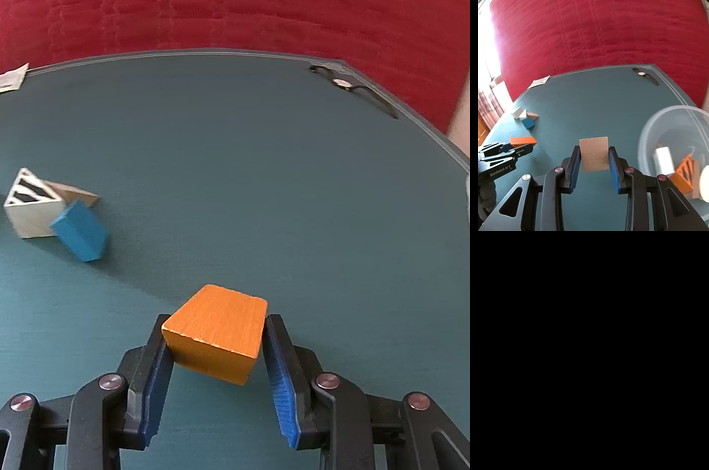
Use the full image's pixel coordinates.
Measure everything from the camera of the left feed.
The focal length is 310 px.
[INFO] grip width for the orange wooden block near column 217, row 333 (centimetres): 3
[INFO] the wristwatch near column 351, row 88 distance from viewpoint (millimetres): 415
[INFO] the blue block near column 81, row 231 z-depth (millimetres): 155
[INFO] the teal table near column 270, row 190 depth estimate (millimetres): 231
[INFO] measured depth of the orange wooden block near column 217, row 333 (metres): 0.09
